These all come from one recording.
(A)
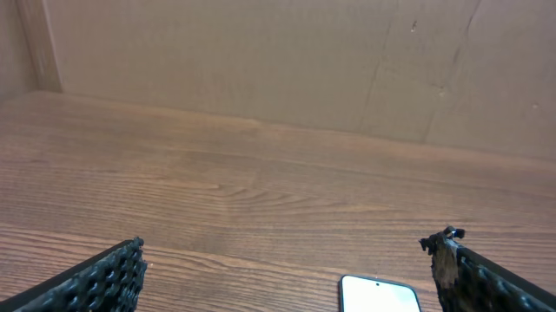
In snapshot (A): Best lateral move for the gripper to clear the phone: left.
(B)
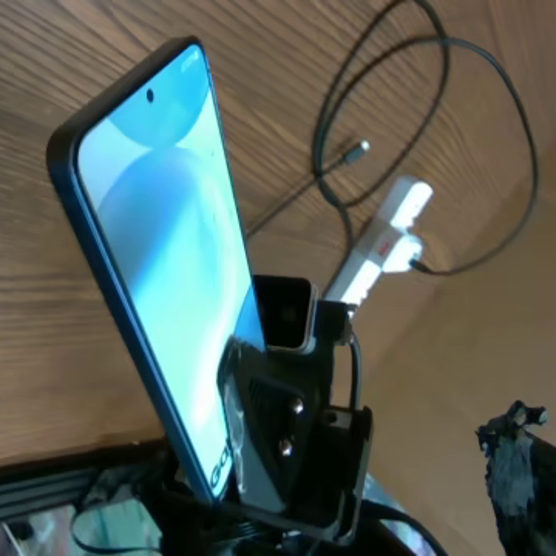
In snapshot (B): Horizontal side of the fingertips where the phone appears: left
